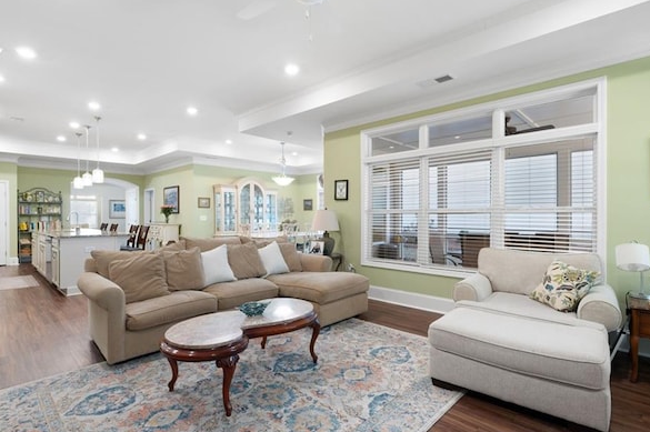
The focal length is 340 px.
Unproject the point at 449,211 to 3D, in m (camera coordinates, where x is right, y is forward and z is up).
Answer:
(1.60, 4.39, 0.06)

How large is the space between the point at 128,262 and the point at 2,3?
243 cm

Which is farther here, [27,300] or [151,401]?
[27,300]

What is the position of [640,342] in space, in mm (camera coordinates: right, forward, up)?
(2808, 3065, -1128)

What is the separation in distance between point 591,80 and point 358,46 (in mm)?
2288

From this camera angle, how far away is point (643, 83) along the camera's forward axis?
120 inches

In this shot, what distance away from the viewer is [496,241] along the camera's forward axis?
4013 millimetres

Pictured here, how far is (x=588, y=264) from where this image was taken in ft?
10.1

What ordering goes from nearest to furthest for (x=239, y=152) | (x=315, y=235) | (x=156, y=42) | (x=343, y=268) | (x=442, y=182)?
1. (x=156, y=42)
2. (x=442, y=182)
3. (x=343, y=268)
4. (x=315, y=235)
5. (x=239, y=152)

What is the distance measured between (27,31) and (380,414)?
4596 mm

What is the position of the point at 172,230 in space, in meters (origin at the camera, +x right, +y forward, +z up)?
(-4.01, 8.85, -0.38)

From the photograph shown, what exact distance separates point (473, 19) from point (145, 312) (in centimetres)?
388

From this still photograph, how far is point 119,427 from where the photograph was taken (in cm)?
198

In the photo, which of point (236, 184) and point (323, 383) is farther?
point (236, 184)

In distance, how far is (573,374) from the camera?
193 cm

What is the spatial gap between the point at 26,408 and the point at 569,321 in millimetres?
3728

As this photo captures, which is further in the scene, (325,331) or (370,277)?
(370,277)

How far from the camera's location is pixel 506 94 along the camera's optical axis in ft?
12.5

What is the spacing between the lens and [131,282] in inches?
122

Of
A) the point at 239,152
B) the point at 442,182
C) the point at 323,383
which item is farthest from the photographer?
the point at 239,152

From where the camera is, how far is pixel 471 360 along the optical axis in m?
2.29

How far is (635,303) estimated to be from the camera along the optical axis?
262cm

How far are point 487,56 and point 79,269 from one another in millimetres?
6384
